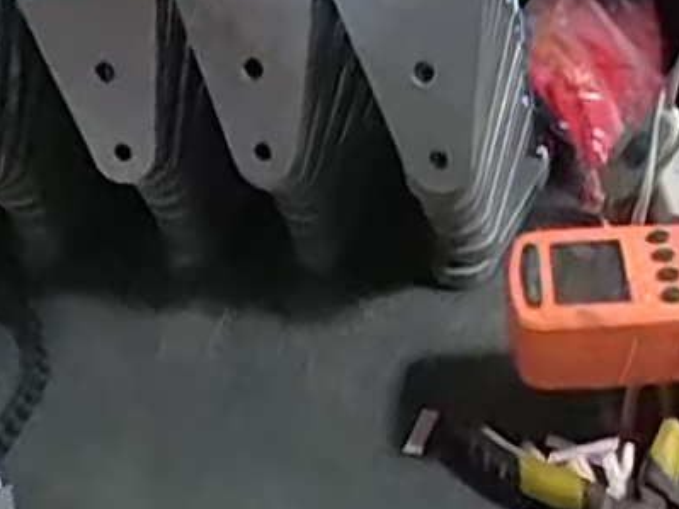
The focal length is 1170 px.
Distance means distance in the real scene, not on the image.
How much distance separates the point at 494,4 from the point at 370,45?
0.057m

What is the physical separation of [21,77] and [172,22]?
0.285 ft

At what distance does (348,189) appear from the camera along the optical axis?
0.551m

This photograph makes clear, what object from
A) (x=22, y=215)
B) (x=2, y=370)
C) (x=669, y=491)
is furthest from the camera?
(x=22, y=215)

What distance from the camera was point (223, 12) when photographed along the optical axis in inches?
19.47

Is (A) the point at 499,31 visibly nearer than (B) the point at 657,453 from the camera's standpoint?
No

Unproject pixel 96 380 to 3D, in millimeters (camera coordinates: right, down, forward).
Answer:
(-108, 56, 528)

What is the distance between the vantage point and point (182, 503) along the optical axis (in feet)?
1.516

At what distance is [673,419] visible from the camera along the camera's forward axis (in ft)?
1.434

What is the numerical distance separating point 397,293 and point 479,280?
40mm

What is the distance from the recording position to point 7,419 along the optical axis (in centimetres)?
50.5

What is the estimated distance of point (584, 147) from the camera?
23.77 inches

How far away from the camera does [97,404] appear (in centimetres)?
51.2

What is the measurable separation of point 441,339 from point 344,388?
0.159 feet

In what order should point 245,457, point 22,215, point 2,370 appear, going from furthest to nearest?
point 22,215
point 2,370
point 245,457

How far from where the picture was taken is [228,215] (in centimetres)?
57.8

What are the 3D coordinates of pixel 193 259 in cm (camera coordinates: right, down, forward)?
(-7.4, 0.2, 59.5)

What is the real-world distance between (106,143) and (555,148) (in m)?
0.230

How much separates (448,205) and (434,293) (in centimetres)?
4.3

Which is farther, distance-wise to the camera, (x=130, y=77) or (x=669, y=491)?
(x=130, y=77)

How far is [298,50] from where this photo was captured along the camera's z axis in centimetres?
48.6

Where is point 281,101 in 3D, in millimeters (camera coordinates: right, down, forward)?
(-24, -65, 496)

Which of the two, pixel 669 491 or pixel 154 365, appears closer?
pixel 669 491
